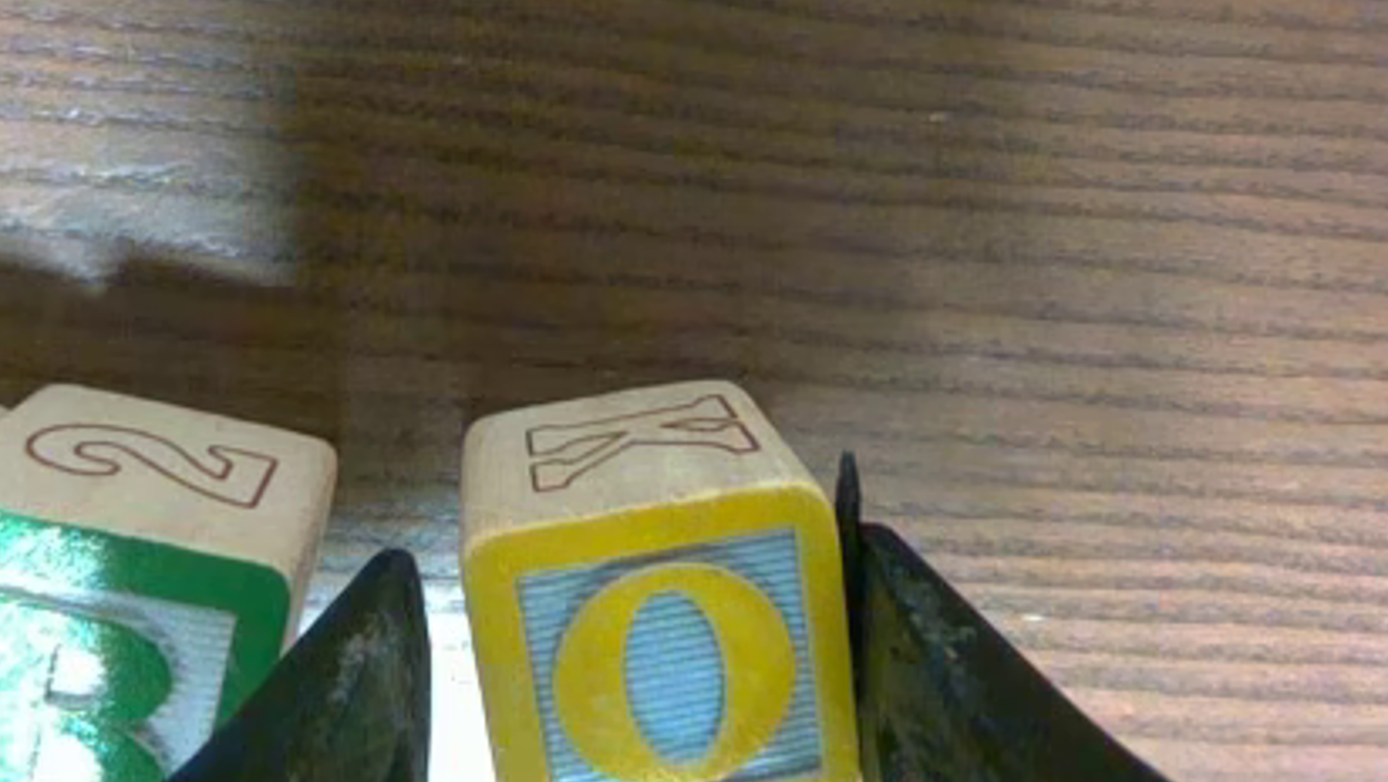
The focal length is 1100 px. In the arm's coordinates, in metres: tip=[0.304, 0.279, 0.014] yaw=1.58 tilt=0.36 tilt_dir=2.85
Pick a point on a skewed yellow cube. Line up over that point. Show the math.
Skewed yellow cube: at (655, 581)
Where the gripper would land: (606, 642)
Gap right in the image ≈ 0.002 m
Gap up in the image ≈ 0.009 m
Image right, in the arm's axes = (cos(yaw), sin(yaw)) = (cos(1.58), sin(1.58)) = (-0.009, 1.000)
Image up, in the arm's axes = (-sin(yaw), cos(yaw)) = (-1.000, -0.009)
Move = gap right * image right + gap up * image up = 0.002 * (-0.009, 1.000) + 0.009 * (-1.000, -0.009) = (-0.009, 0.002) m
New position = tip + move = (0.304, 0.279) + (-0.009, 0.002) = (0.295, 0.281) m
Distance to move = sqrt((-0.009)^2 + 0.002^2) = 0.009 m
Lined up already (within 0.02 m)? 0.009 < 0.02, so yes
